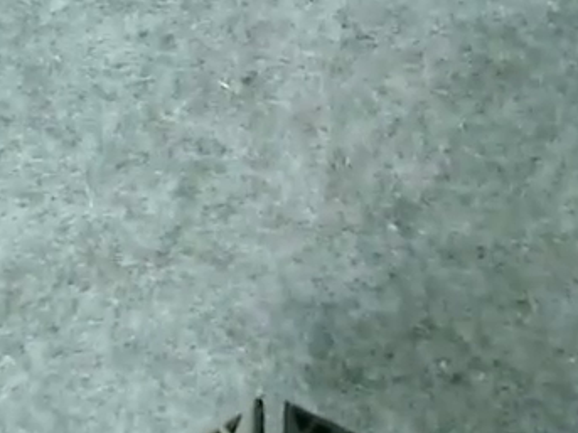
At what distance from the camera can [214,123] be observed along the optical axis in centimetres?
17.5

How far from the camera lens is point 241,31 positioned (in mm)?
178

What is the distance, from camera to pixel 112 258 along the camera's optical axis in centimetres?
17.2

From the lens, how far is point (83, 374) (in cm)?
16.8

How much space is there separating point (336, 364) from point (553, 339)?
0.159ft

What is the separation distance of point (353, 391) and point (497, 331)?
0.114 ft

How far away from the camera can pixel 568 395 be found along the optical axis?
0.162 metres

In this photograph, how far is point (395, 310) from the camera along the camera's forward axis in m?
0.167

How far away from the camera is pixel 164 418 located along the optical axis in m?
0.166

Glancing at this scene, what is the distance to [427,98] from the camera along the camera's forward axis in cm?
17.4

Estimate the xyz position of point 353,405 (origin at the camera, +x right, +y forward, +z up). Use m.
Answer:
(0.014, 0.164, -0.041)

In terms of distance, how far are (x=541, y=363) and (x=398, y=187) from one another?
0.165 ft

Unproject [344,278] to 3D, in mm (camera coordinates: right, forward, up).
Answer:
(12, 169, -14)

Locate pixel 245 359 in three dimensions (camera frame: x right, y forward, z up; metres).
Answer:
(-0.010, 0.167, -0.032)

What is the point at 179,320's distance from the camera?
0.169 meters

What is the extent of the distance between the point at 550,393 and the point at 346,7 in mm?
98

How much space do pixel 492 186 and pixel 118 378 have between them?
9.3 cm

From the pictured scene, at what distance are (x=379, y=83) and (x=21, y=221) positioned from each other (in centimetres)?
8.6
